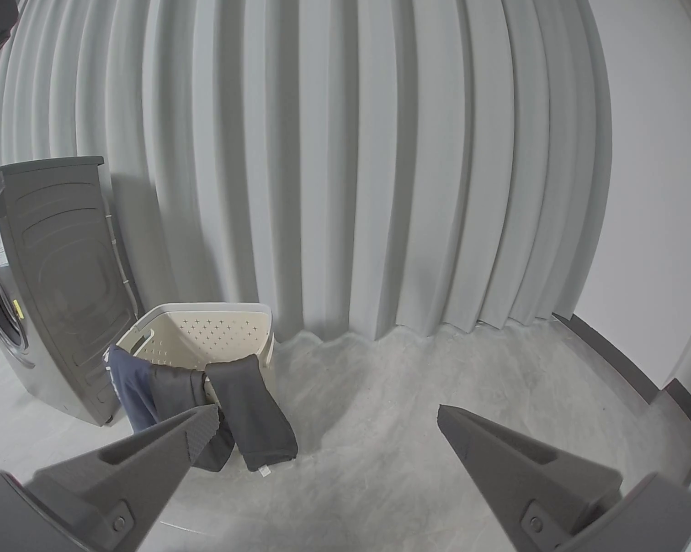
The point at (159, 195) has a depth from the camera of 686 millimetres.
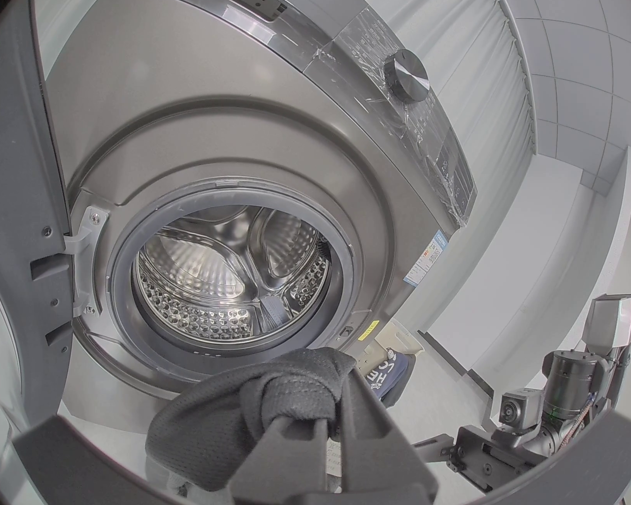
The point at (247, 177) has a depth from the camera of 178 millimetres.
